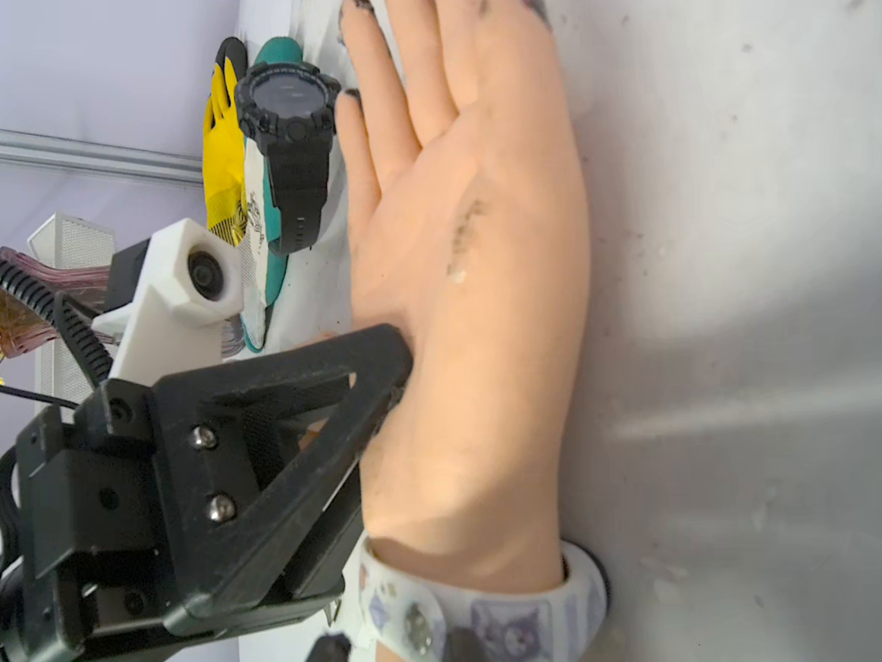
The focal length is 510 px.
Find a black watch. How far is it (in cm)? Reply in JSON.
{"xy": [286, 92], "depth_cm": 24.9}
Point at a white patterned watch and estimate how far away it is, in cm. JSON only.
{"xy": [533, 631], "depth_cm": 9.9}
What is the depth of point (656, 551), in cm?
10.6
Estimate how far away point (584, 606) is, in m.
0.107
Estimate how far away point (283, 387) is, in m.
0.148
